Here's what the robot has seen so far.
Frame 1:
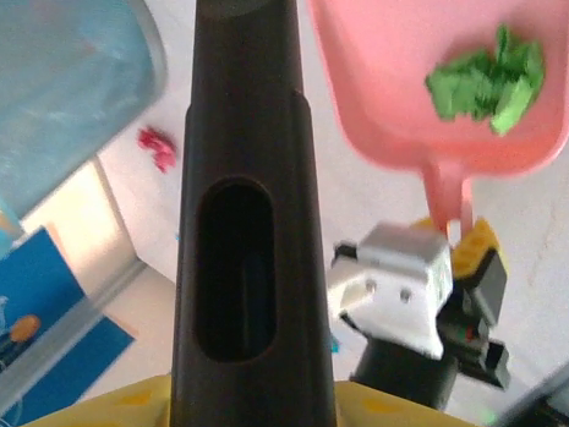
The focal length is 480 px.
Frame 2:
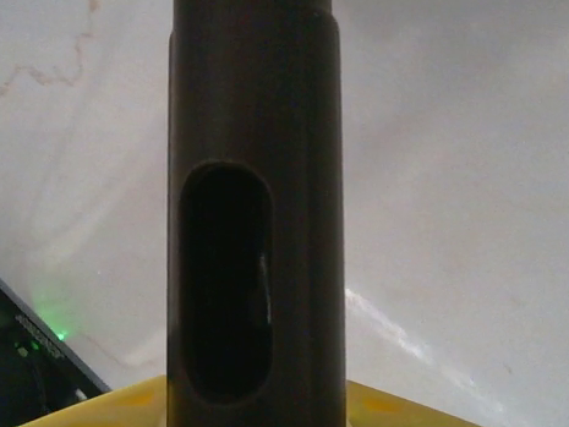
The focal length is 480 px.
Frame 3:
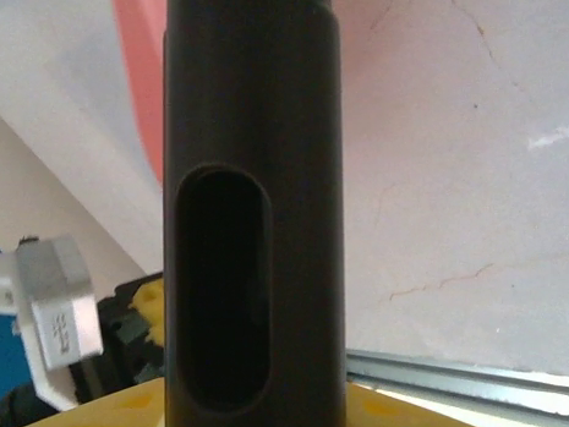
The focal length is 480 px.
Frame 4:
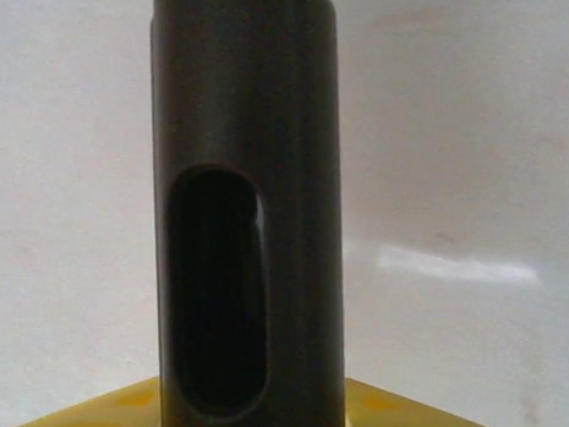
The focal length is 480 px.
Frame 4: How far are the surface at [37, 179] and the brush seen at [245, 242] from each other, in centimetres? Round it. 11cm.
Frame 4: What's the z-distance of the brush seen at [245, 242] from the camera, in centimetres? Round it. 6cm.
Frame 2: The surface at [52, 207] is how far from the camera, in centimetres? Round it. 28cm.
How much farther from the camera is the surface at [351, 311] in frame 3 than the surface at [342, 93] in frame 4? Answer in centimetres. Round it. 27cm.
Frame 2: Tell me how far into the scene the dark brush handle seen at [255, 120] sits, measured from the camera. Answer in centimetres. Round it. 5cm.
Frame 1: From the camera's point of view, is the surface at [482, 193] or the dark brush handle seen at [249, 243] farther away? The surface at [482, 193].
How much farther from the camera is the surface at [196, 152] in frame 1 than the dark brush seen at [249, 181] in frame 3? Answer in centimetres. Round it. 3cm.
